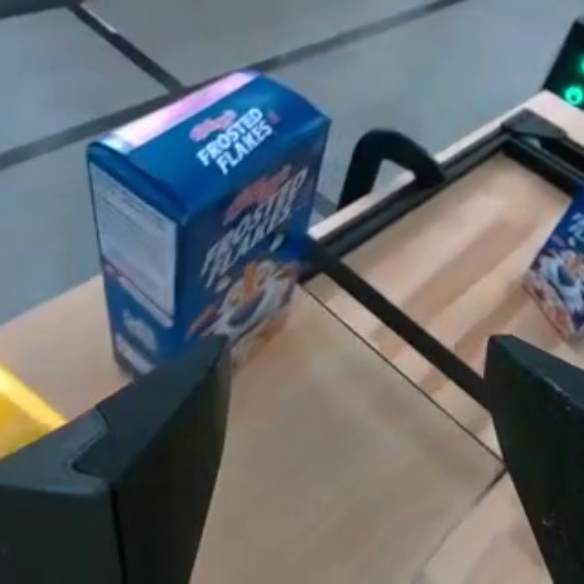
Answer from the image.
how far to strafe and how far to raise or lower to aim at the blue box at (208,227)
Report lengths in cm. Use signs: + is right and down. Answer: (-4.1, -0.4)
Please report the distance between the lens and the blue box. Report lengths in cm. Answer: 17.7
